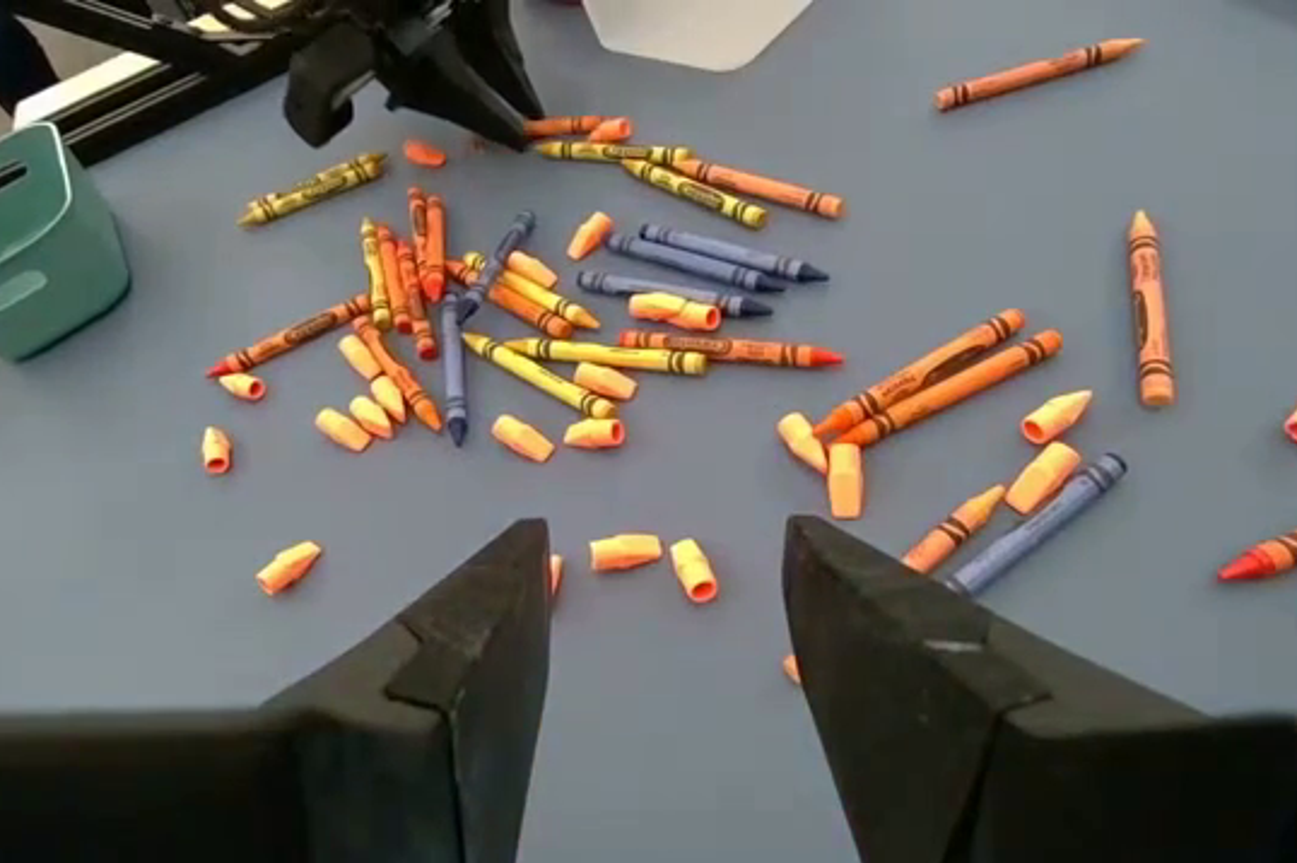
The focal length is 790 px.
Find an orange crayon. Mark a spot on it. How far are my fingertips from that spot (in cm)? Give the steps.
Where the fingertips would meet: at (672, 565), depth ≈ 10.9 cm
Orange crayon: at (1020, 357), depth ≈ 27.7 cm
Ahead = object depth − fingertip depth = 27.7 − 10.9 = 16.8 cm
Right of the fingertips ≈ 14.0 cm
Down from the fingertips ≈ -4.5 cm
Straight-line distance = √(ahead² + right² + down²) = √(16.8² + 14.0² + (-4.5)²) = 22.3 cm
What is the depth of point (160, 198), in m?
0.532
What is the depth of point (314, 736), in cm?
3.8
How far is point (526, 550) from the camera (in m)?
0.093
